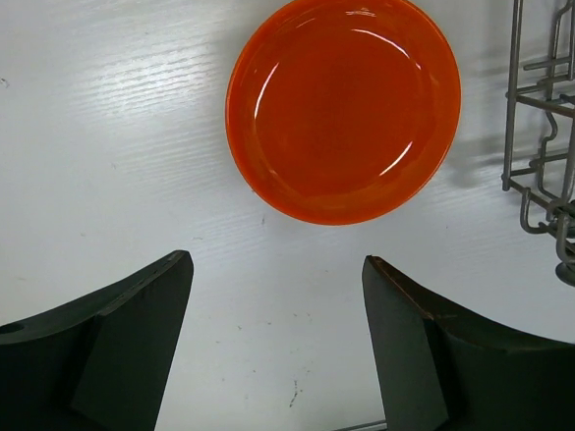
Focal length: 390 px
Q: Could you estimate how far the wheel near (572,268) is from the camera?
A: 23.4 cm
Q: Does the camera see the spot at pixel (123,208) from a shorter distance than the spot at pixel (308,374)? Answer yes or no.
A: Yes
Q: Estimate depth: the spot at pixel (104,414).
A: 8.3 cm
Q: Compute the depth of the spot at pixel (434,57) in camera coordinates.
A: 23.6 cm
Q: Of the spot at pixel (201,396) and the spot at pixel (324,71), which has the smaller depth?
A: The spot at pixel (324,71)
